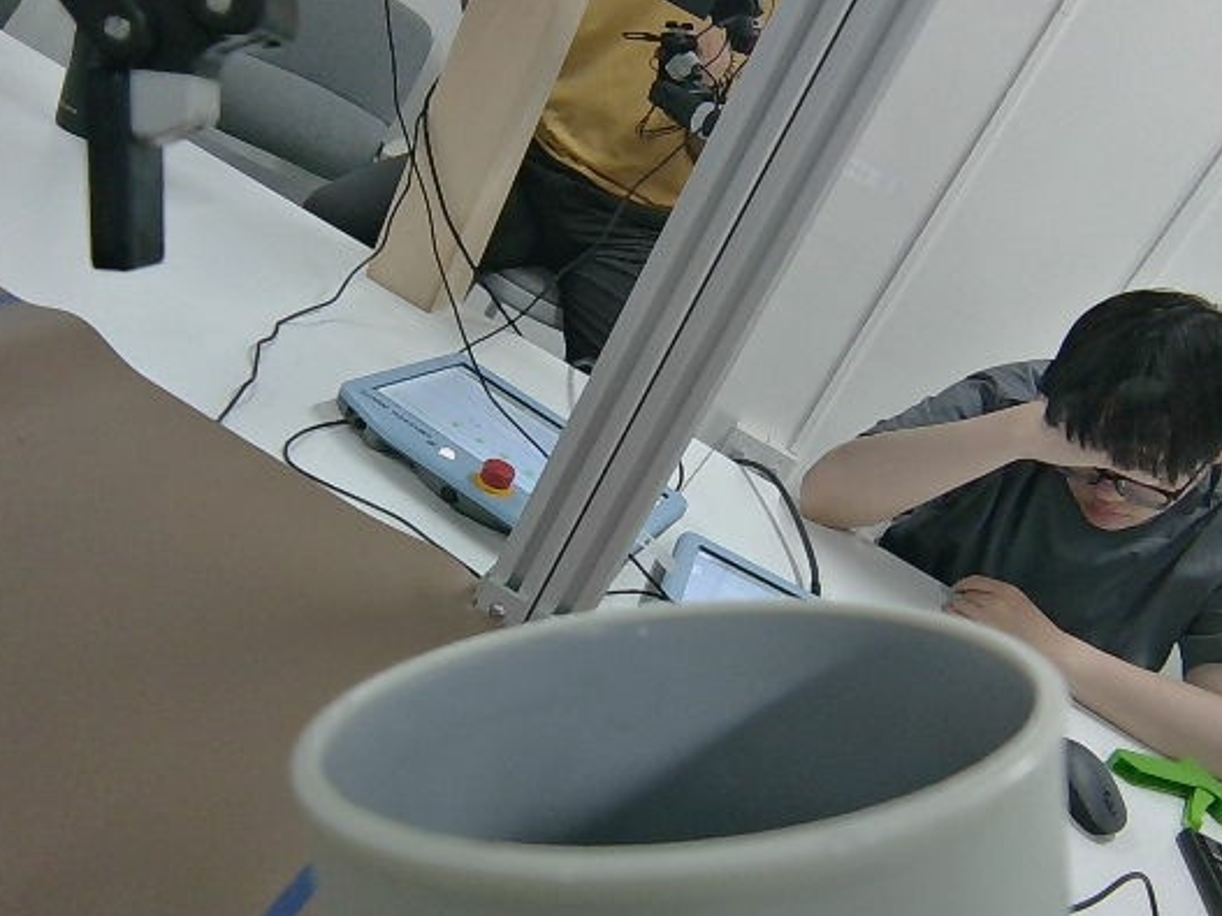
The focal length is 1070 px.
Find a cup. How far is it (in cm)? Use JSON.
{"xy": [685, 819], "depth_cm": 15.5}
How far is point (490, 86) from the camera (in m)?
1.175
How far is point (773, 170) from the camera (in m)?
0.506
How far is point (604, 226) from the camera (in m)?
1.640
